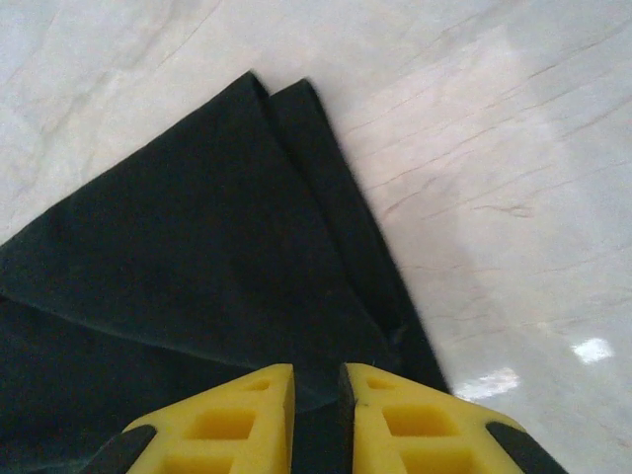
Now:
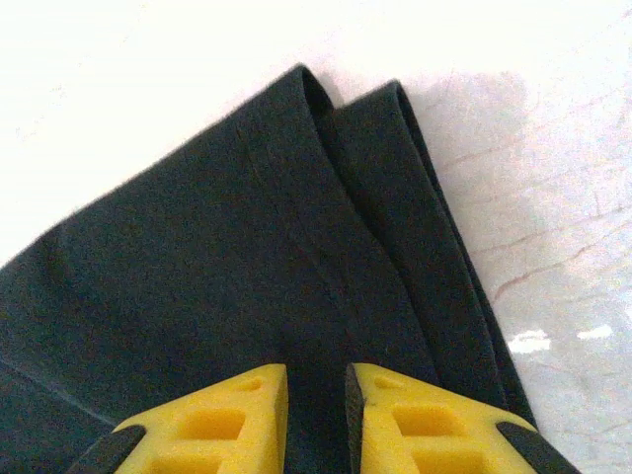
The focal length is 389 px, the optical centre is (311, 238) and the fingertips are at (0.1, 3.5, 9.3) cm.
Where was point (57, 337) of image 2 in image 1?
[62, 276]
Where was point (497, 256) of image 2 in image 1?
[380, 190]
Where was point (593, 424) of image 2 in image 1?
[452, 305]
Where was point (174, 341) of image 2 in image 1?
[154, 267]
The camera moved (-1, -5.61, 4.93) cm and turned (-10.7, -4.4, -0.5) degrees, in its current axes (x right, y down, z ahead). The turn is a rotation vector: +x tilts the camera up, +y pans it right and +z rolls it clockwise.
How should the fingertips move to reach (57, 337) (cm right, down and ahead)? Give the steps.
In image 1: (62, 276)
Lens distortion: small
Without the rotation = (62, 276) rotated by (10.7, 4.4, 0.5) degrees = (102, 201)
Shift in y = 201 - 337 = -136 px
Pixels from centre = 201 - 238 = -37 px
Depth = (focal length * move down - pixels from centre * move ahead) / shift = (389 * (-5.61) - (-37) * 4.93) / (-136) = (-2182.29 - (-182.41)) / (-136) = -1999.88 / (-136) = 14.7 cm
Right of the camera = (x - centre x) * depth / focal length = (57 - 311) * 14.7 / 389 = -9.6 cm
Down from the camera = (y - centre y) * depth / focal length = (337 - 238) * 14.7 / 389 = 3.7 cm
From the fingertips = (right, down, depth) - fingertips = (-9.6, 3.7, 14.7) - (0.1, 3.5, 9.3) = (-9.7, 0.2, 5.4) cm
Would the fingertips close on that exact spot? no
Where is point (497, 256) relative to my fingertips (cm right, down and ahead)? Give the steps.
In image 1: (380, 190)
Lens distortion: small
Without the rotation = (380, 190) rotated by (10.7, 4.4, 0.5) degrees = (416, 113)
Shift in y = 113 - 256 = -143 px
Pixels from centre = 113 - 238 = -125 px
Depth = (focal length * move down - pixels from centre * move ahead) / shift = (389 * (-5.61) - (-125) * 4.93) / (-143) = (-2182.29 - (-616.25)) / (-143) = -1566.04 / (-143) = 11.0 cm
Right of the camera = (x - centre x) * depth / focal length = (497 - 311) * 11.0 / 389 = 5.3 cm
Down from the camera = (y - centre y) * depth / focal length = (256 - 238) * 11.0 / 389 = 0.5 cm
From the fingertips = (right, down, depth) - fingertips = (5.3, 0.5, 11.0) - (0.1, 3.5, 9.3) = (5.2, -3.0, 1.7) cm
Would the fingertips close on that exact spot? no
